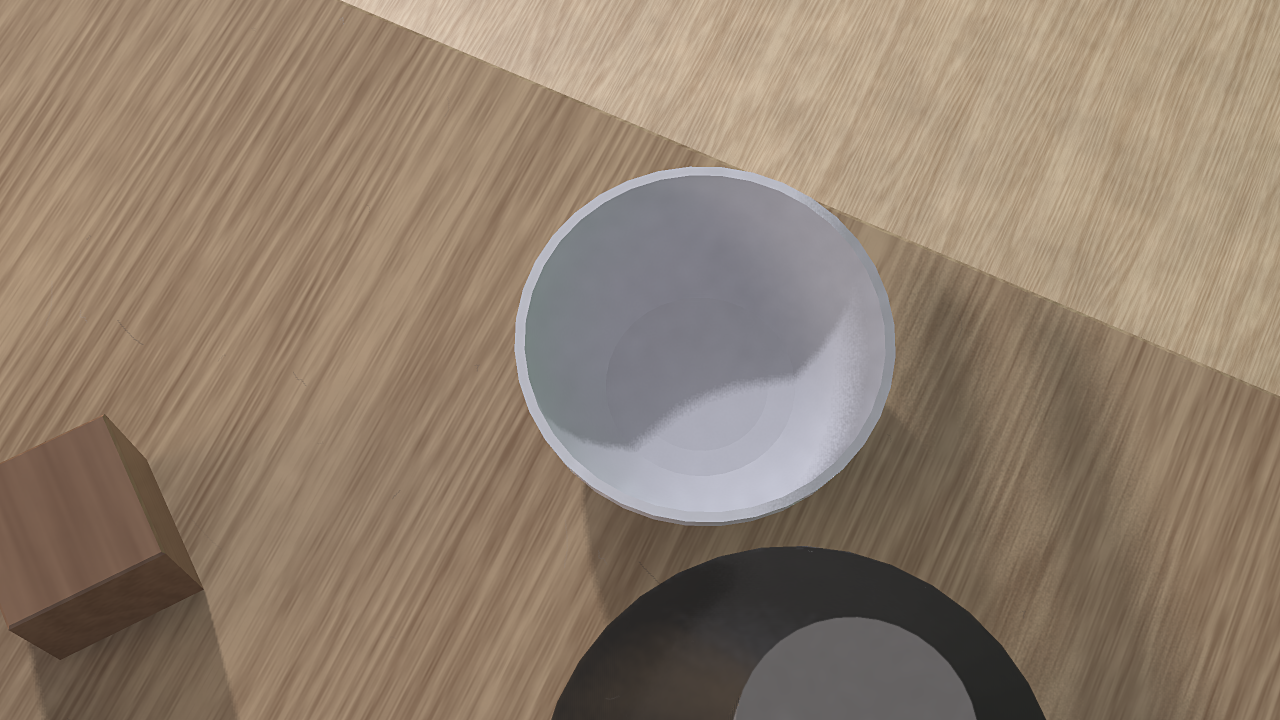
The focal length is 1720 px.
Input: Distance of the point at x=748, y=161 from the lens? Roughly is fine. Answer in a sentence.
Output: The point at x=748, y=161 lies at roughly 1513 millimeters from the camera.
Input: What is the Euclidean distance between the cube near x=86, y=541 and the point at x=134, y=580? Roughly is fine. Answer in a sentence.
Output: The direct distance between the cube near x=86, y=541 and the point at x=134, y=580 works out to 18 millimeters.
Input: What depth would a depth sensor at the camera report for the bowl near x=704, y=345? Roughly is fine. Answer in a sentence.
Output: The camera is separated from the bowl near x=704, y=345 by 557 millimeters.
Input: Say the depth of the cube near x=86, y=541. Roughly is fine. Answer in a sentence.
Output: The picture puts the cube near x=86, y=541 at a depth of 490 millimeters.
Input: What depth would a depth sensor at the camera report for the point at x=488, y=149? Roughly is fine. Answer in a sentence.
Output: The distance between the camera and the point at x=488, y=149 comes out to 586 millimeters.
